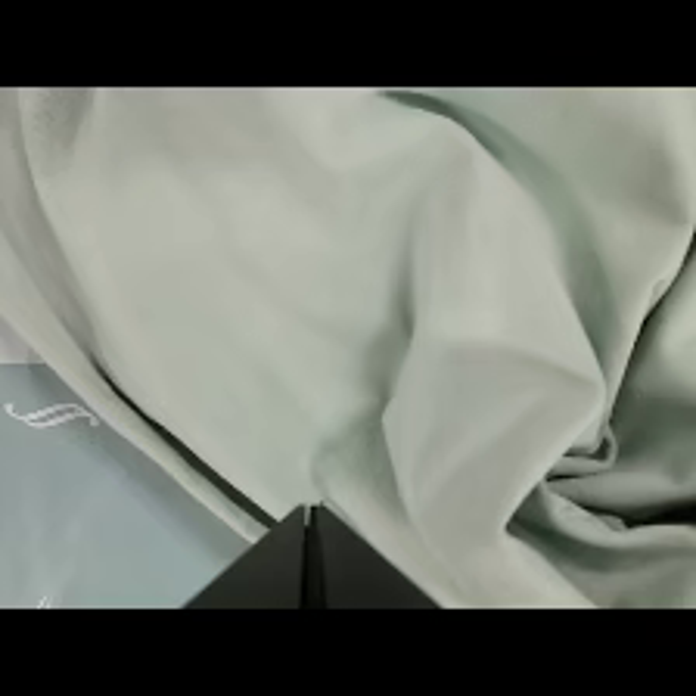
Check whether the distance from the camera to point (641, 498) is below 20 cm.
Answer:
no
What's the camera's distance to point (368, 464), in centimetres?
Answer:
Roughly 27.8 cm.
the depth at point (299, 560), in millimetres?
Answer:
I'd estimate 160 mm.
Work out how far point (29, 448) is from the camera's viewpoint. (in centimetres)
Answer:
Roughly 27.1 cm from the viewpoint.
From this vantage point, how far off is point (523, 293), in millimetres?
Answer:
About 259 mm.
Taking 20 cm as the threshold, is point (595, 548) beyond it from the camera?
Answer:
yes
